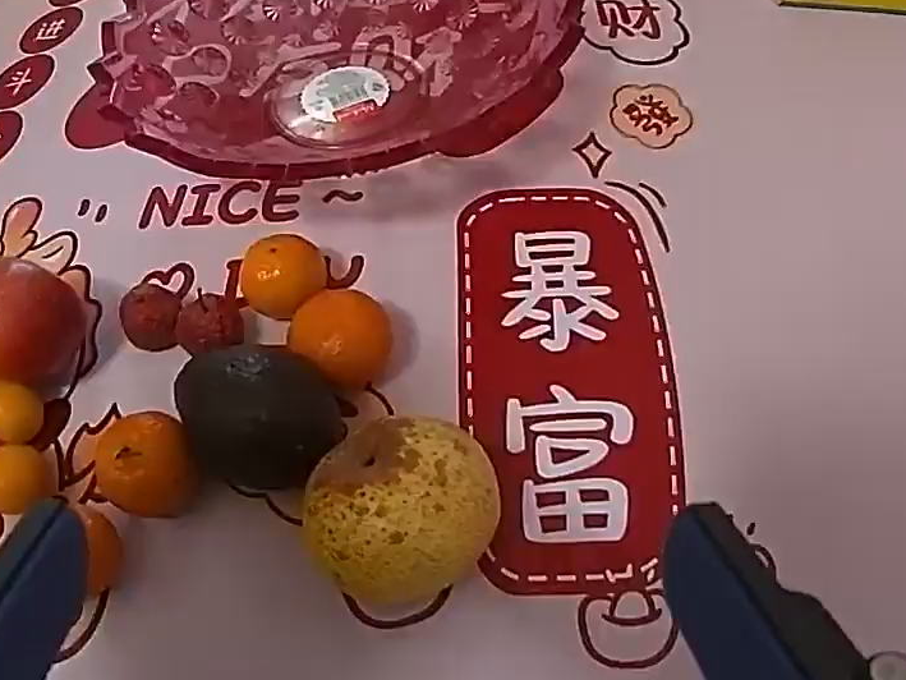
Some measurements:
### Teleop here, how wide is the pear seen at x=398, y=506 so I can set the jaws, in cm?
Around 6.8 cm across.

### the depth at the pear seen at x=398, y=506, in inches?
The pear seen at x=398, y=506 sits about 9.9 in away.

